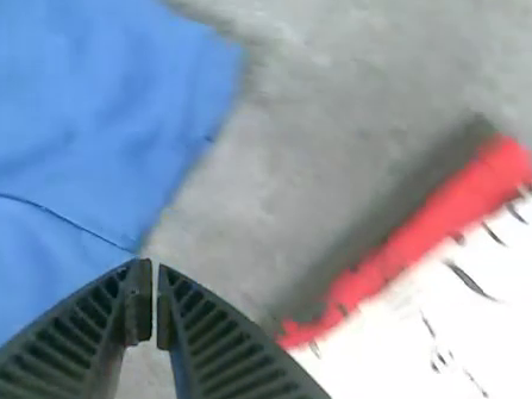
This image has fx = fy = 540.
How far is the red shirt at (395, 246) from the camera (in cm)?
25.5
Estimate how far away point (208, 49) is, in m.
0.26
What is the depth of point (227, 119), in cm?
26.2
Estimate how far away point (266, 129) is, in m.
0.27
